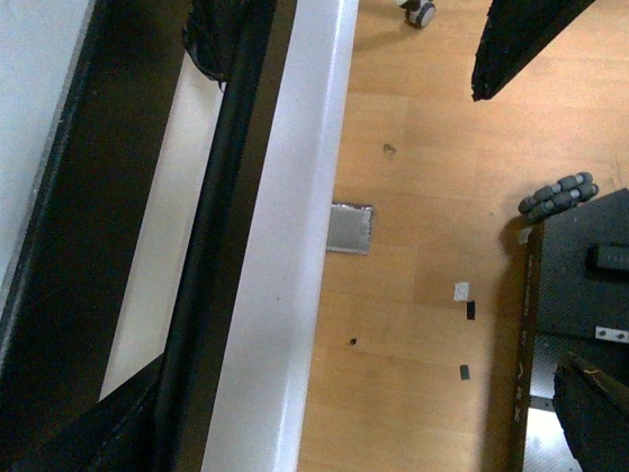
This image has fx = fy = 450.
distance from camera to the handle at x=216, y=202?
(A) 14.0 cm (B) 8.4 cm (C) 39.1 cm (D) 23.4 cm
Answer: (B) 8.4 cm
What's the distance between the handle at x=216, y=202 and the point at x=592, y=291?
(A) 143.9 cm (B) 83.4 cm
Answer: (B) 83.4 cm
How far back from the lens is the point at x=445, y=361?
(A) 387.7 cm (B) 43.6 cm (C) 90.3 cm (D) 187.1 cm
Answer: (C) 90.3 cm
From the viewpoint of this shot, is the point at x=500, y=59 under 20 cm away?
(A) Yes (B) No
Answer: (A) Yes
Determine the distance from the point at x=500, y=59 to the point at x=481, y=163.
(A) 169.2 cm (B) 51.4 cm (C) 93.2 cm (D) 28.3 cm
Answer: (C) 93.2 cm
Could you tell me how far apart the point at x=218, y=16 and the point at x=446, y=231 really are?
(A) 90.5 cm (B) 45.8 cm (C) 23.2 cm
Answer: (A) 90.5 cm
